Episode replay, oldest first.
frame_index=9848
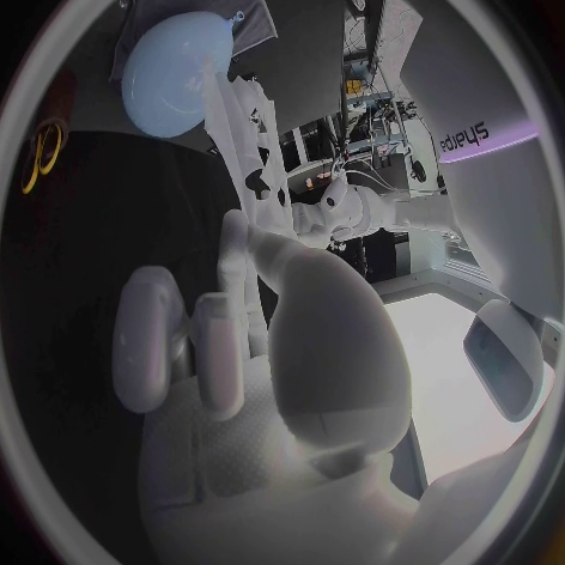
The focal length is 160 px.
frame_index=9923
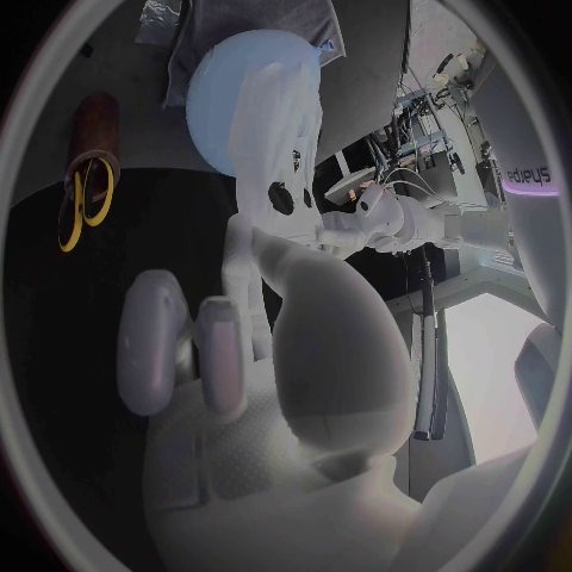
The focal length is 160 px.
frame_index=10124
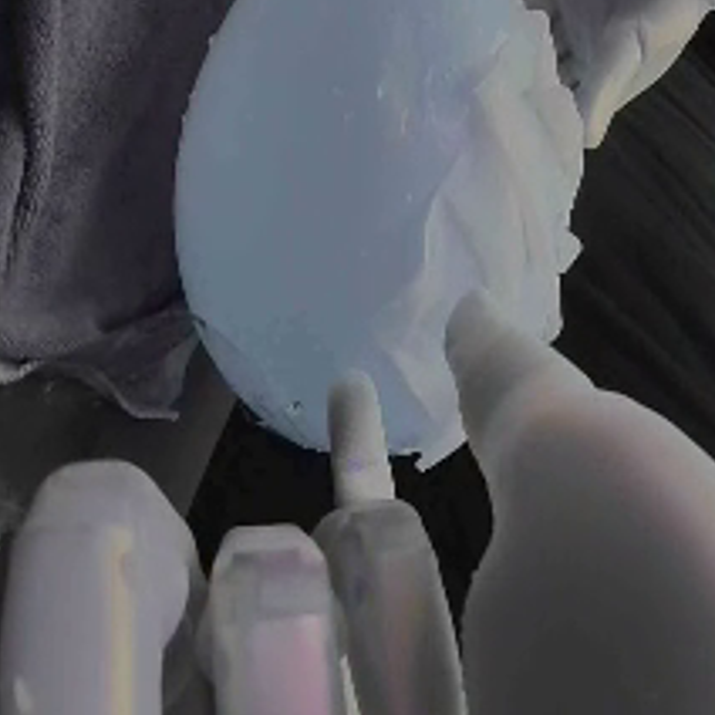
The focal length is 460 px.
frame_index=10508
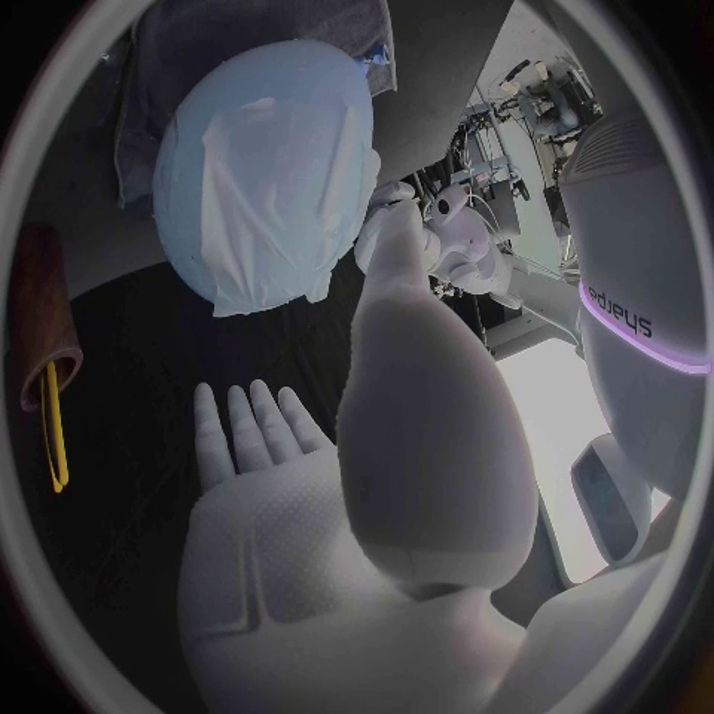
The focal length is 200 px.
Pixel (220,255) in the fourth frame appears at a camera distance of eleven centimetres.
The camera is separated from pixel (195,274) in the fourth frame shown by twelve centimetres.
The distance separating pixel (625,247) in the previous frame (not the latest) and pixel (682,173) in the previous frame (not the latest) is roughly sixty centimetres.
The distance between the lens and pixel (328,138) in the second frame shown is fifty centimetres.
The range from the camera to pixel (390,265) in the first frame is two hundred forty-nine centimetres.
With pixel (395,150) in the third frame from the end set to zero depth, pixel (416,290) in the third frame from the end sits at one hundred fifty-three centimetres.
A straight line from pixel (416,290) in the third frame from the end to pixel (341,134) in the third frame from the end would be two hundred sixty-one centimetres long.
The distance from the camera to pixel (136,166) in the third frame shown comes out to seventeen centimetres.
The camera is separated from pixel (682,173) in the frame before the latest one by one hundred thirty-nine centimetres.
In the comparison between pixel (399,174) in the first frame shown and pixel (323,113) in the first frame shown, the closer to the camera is pixel (323,113) in the first frame shown.
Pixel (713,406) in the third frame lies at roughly one hundred centimetres from the camera.
